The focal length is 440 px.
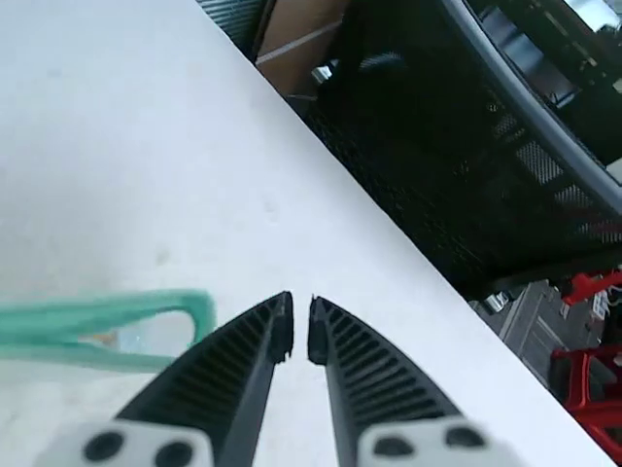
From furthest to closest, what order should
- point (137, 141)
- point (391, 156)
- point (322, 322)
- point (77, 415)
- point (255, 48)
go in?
1. point (255, 48)
2. point (391, 156)
3. point (137, 141)
4. point (77, 415)
5. point (322, 322)

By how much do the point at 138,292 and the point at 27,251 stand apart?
8.2 cm

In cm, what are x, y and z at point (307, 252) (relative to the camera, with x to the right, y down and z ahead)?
(-1.3, 1.9, 44.3)

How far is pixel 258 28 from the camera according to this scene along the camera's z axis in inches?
47.72

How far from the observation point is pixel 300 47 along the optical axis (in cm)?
144.2

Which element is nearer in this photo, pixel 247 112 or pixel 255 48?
pixel 247 112

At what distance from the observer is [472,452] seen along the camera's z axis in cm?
7.4

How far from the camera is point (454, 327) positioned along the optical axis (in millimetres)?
495

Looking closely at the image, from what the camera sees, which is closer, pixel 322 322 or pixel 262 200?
pixel 322 322

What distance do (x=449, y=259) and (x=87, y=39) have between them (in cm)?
56.6

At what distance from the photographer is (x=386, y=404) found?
0.293 feet

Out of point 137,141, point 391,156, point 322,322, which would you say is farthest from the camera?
point 391,156

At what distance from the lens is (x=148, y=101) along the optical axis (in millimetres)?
430

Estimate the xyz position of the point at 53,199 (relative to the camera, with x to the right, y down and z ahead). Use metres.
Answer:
(-0.210, -0.027, 0.346)

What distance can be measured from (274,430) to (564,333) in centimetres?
177.8

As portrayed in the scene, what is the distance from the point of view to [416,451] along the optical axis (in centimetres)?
7.5

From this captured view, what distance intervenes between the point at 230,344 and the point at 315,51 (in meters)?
1.598

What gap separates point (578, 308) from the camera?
75.31 inches

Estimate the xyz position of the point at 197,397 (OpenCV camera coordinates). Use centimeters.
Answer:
(-2.5, 3.4, 9.0)

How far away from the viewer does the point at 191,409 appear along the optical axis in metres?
0.087

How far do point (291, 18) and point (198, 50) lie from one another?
2.861ft

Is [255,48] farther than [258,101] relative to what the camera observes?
Yes

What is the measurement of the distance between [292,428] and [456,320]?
9.33 inches
